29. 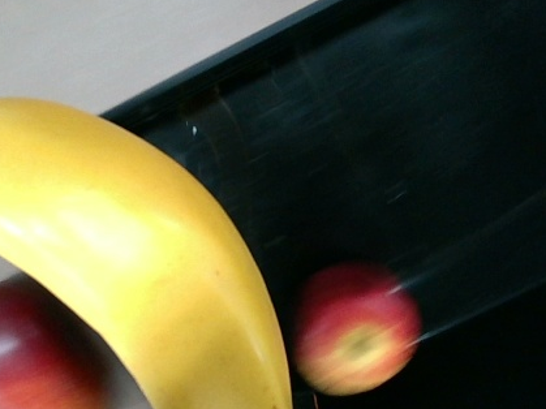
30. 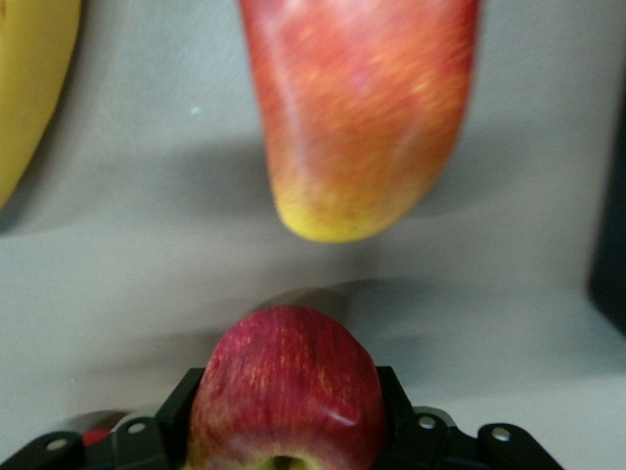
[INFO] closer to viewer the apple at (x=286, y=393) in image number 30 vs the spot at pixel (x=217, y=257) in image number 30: The apple at (x=286, y=393) in image number 30.
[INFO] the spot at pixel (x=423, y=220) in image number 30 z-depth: 0.155 m.
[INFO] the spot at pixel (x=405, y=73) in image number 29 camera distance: 0.302 m.
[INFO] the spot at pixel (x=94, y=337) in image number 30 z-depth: 0.175 m.
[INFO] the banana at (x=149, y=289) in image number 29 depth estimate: 0.104 m.
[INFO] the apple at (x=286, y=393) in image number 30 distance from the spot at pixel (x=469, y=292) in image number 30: 0.097 m.
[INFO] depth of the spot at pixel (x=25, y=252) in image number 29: 0.099 m.
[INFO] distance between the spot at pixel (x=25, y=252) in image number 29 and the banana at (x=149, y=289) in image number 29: 0.025 m.
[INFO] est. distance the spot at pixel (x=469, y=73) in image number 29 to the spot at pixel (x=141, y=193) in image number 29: 0.262 m.
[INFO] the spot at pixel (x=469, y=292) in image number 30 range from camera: 0.167 m.
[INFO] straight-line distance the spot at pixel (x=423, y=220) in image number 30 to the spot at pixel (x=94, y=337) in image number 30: 0.158 m.
